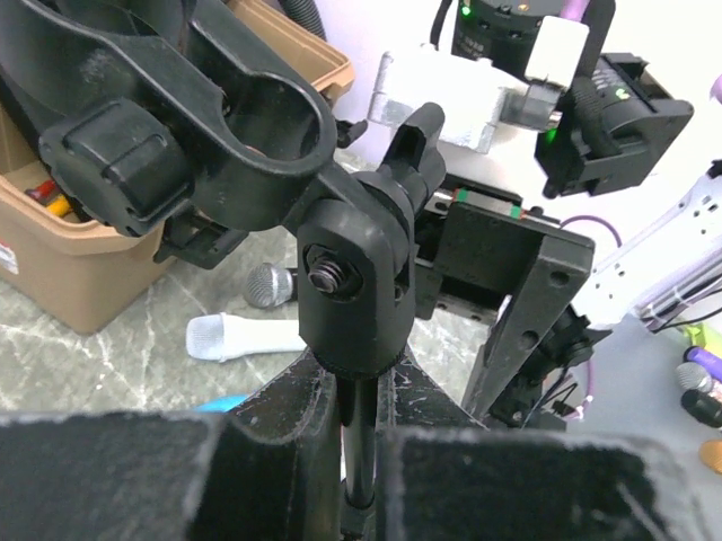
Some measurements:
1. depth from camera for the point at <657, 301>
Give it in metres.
Roughly 0.824 m.
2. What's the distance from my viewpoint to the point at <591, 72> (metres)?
Roughly 0.245 m.
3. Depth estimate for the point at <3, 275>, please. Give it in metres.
Roughly 0.460 m.
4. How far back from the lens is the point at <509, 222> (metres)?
Roughly 0.192 m.
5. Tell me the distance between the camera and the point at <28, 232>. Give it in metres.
Roughly 0.382 m.
